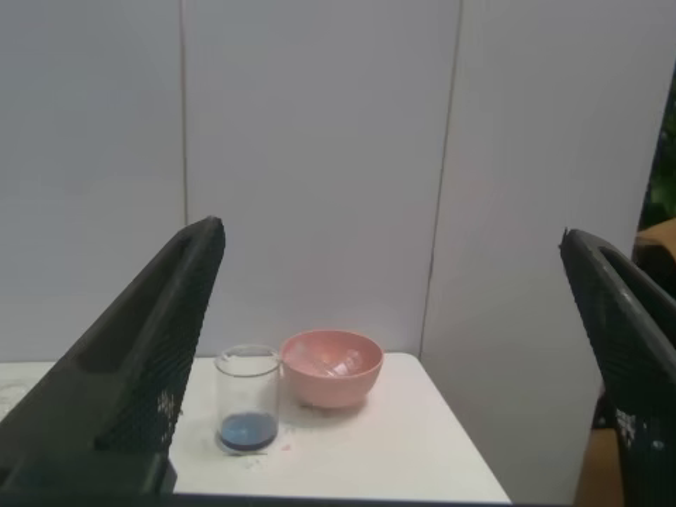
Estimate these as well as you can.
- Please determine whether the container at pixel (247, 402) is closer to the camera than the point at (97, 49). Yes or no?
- yes
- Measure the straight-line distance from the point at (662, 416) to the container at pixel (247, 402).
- My estimate is 500 millimetres.
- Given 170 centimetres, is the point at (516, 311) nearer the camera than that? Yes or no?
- yes
